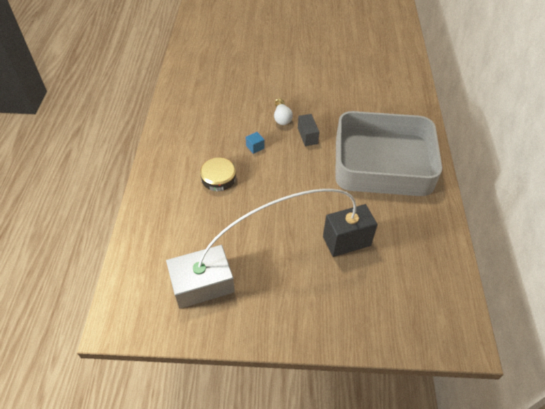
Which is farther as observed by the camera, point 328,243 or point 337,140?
point 337,140

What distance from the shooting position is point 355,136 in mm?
1310

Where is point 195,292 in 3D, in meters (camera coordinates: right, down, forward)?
(-0.151, 0.170, 0.974)

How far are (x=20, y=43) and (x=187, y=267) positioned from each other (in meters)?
1.84

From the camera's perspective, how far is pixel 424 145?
1293mm

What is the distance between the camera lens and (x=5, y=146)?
91.52 inches

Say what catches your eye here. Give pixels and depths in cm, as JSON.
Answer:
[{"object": "can", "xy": [218, 174], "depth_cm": 118.0}, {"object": "cube", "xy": [255, 142], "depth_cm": 124.7}, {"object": "box", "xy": [308, 129], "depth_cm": 126.3}, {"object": "bin", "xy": [387, 153], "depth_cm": 127.3}]

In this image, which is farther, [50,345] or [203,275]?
[50,345]

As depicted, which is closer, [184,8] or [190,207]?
[190,207]

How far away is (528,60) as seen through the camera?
1117 millimetres

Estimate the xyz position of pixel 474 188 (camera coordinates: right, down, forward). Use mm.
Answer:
(565, -45, 1398)

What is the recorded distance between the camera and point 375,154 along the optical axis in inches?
50.04

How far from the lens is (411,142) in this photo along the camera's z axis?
1.30 m

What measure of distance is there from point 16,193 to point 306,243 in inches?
62.35

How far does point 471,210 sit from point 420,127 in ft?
1.02

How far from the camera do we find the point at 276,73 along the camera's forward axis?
1473 mm

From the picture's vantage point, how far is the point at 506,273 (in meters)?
1.18

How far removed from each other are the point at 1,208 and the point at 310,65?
145.9 cm
